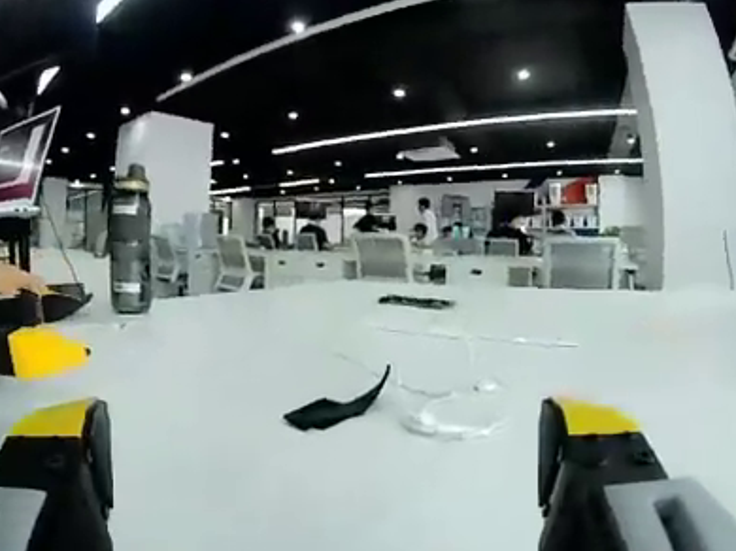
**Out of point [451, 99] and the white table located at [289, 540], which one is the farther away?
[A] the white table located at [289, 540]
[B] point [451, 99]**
[B] point [451, 99]

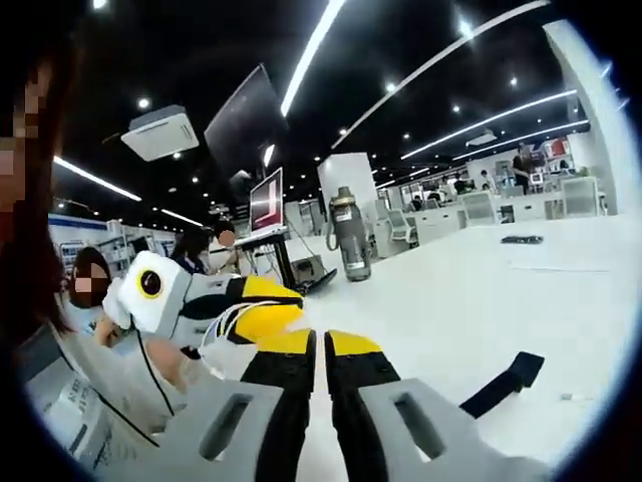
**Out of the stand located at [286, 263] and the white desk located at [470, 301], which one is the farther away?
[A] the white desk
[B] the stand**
[B] the stand

